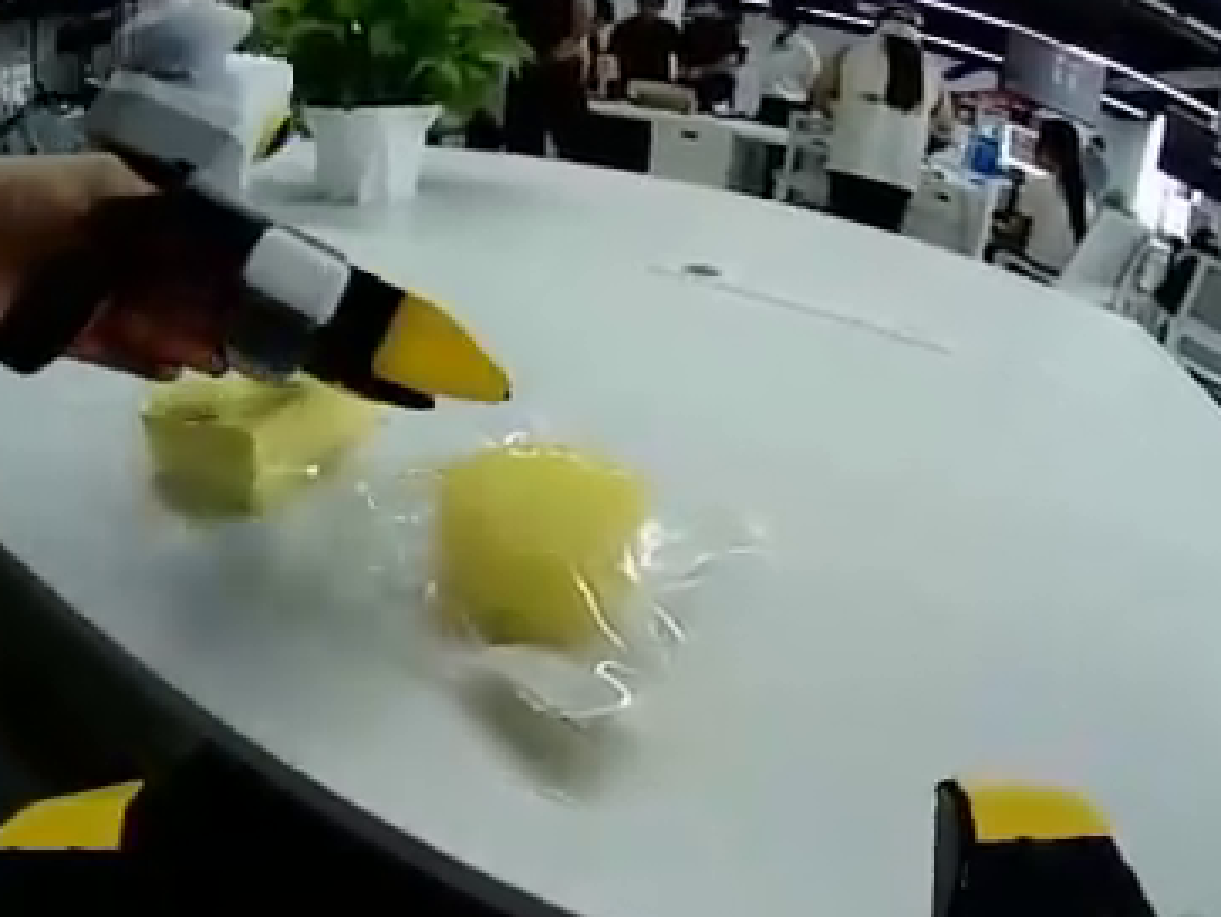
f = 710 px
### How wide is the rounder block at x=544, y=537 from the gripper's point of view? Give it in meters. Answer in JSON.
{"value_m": 0.074}

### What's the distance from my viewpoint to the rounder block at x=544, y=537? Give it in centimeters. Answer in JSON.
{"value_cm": 24.0}

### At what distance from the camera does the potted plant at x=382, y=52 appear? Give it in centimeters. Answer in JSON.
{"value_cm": 68.3}

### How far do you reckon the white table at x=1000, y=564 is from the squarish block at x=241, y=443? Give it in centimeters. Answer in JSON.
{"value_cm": 36.3}

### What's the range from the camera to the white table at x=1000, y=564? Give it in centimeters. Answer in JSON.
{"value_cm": 30.5}

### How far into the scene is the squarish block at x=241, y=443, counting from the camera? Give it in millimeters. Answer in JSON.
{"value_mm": 282}

